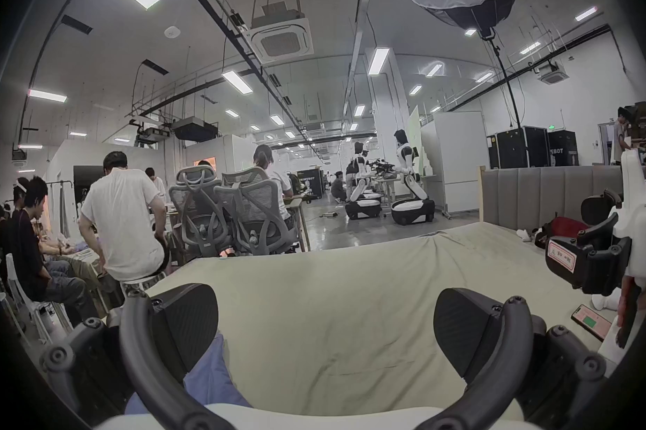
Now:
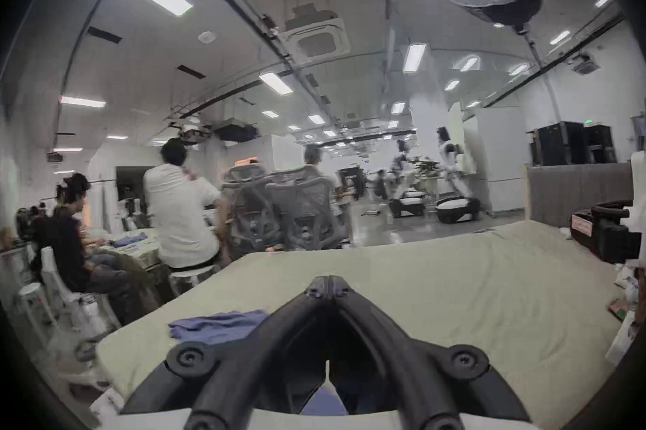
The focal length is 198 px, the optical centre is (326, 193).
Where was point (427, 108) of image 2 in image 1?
[390, 111]
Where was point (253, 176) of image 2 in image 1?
[202, 178]
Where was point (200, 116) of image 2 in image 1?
[161, 113]
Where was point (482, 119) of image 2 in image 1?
[440, 123]
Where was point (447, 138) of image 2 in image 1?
[405, 141]
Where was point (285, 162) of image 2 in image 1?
[243, 163]
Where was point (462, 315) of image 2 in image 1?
[399, 328]
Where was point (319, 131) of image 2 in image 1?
[280, 132]
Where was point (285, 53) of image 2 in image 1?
[249, 51]
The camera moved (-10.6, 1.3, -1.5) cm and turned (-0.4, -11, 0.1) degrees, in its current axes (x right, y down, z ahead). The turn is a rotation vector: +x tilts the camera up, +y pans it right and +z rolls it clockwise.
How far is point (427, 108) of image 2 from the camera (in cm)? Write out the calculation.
Match in image 1: (390, 111)
Lens distortion: too large to triangulate
Estimated depth ≈ 530.7 cm
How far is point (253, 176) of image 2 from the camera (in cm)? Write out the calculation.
Match in image 1: (202, 178)
Lens distortion: too large to triangulate
Estimated depth ≈ 166.8 cm
